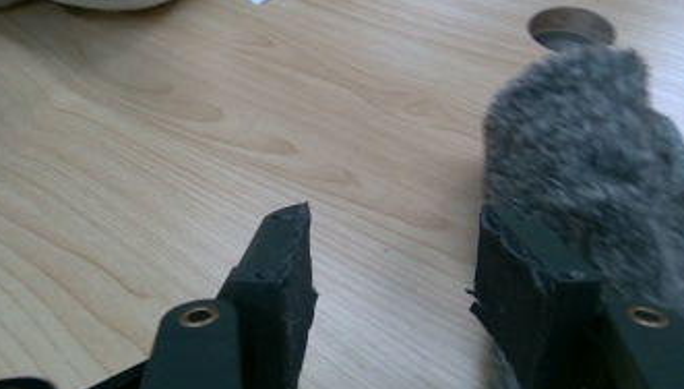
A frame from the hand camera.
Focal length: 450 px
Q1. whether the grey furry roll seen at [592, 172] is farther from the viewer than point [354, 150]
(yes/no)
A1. no

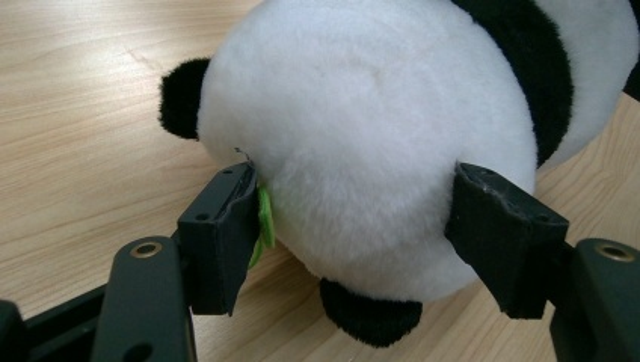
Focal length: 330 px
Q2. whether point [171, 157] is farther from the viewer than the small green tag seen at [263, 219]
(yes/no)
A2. yes

